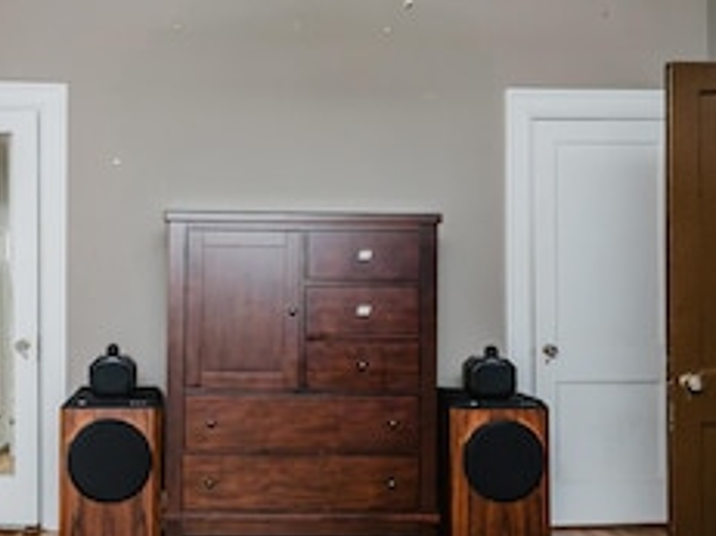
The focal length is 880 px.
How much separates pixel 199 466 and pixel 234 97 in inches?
68.0

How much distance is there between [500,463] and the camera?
378 cm

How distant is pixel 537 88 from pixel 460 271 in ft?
3.12

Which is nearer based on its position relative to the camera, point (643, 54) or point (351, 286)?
point (351, 286)

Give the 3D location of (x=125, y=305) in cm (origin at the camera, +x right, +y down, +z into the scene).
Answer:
(-111, 18, 401)

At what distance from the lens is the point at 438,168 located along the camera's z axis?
4.30 m

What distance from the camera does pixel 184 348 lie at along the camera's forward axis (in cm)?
358

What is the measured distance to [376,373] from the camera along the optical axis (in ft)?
12.2

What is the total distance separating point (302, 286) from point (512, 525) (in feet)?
4.44

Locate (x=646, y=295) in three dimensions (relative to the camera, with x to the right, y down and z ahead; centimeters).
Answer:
(135, 15, 443)

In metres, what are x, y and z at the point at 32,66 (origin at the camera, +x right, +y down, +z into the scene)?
(-1.53, -0.94, 3.98)

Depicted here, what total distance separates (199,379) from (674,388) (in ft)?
5.90

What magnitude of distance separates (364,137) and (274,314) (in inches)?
41.8

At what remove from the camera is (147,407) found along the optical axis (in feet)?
11.6

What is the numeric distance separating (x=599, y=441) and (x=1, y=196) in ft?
10.1

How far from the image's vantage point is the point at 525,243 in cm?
433

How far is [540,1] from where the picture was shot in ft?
14.5

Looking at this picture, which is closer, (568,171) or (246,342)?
(246,342)

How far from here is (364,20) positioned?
14.0 feet

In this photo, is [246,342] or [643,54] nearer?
[246,342]

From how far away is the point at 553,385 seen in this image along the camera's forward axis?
14.2 ft
